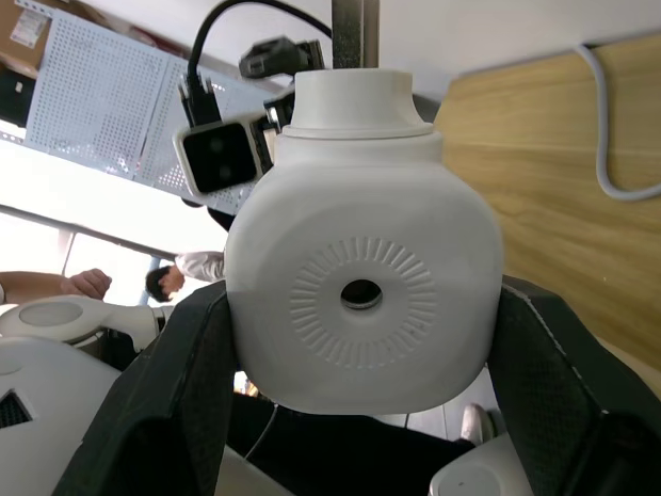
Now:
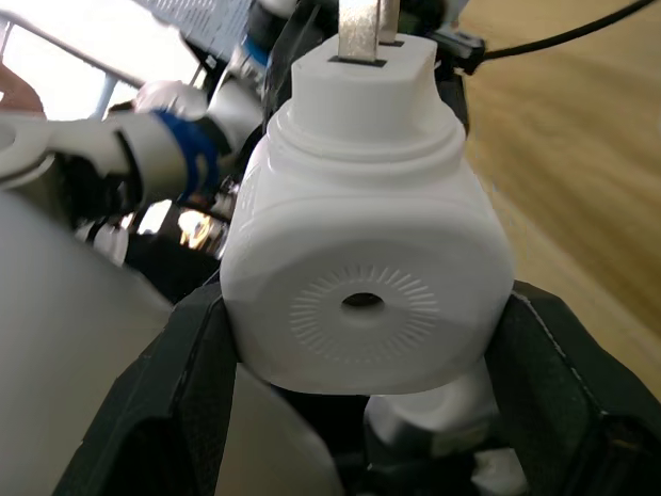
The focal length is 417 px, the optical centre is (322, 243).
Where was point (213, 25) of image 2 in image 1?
[233, 195]
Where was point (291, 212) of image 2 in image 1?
moved
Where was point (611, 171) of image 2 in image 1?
[571, 232]
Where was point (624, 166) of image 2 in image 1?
[579, 226]
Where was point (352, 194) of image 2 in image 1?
moved
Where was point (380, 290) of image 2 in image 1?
moved
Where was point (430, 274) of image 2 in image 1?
moved
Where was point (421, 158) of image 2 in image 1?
moved
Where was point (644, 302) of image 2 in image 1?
[636, 342]
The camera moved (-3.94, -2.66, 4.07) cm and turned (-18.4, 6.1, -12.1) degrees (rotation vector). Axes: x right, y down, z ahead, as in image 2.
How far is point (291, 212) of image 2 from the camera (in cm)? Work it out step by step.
Match in image 1: it moved, so can't triangulate
Depth: about 7.2 cm
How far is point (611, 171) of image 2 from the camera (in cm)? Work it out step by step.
Match in image 1: (571, 232)
Lens distortion: small
Without the rotation = (571, 232) rotated by (18.4, -6.1, 12.1) degrees = (534, 146)
Disparity in x = 534 - 611 = -77 px
Pixels from centre = 534 - 322 = 212 px
Depth = (focal length * move right - pixels from centre * move ahead) / disparity = (417 * (-3.94) - 212 * 4.07) / (-77) = (-1642.98 - 862.84) / (-77) = -2505.82 / (-77) = 32.5 cm
